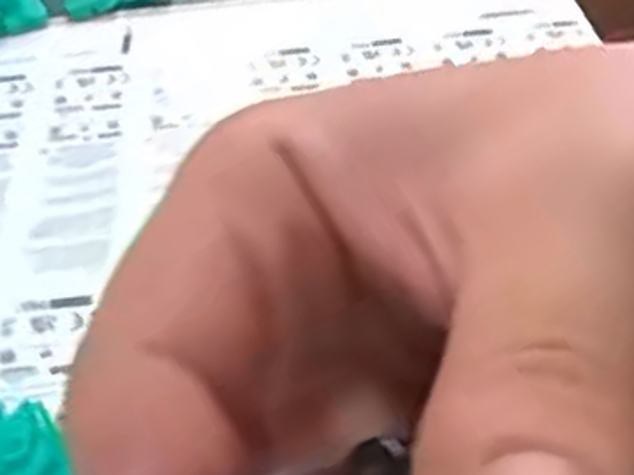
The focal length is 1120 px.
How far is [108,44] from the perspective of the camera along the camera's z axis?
0.442 metres

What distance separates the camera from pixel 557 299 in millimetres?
118

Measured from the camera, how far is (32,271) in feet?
1.085

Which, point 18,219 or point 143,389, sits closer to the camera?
point 143,389

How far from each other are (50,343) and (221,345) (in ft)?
0.607

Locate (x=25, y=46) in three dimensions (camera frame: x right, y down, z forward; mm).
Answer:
(-114, -75, 445)

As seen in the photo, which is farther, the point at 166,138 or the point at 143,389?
the point at 166,138

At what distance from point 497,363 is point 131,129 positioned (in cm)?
29.1

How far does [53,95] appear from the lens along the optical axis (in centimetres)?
40.8

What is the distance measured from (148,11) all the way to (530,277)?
0.362 metres

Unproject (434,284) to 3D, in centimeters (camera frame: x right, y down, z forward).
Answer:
(1.5, 0.6, 14.1)

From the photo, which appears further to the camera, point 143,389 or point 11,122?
point 11,122

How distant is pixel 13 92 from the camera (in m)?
0.412

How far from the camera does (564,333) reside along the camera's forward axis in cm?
11.6

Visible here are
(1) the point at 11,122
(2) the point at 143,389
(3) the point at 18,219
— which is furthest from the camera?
(1) the point at 11,122

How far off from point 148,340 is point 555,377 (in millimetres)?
47

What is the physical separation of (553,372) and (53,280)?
0.236 meters

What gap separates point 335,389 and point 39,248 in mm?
198

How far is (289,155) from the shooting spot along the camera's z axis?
15.1 centimetres

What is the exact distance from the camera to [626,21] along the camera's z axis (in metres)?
1.039

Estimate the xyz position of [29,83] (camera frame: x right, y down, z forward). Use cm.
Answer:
(-10.5, -5.7, 41.7)

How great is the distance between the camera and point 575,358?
11.4cm

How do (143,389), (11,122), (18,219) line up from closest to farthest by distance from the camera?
(143,389), (18,219), (11,122)
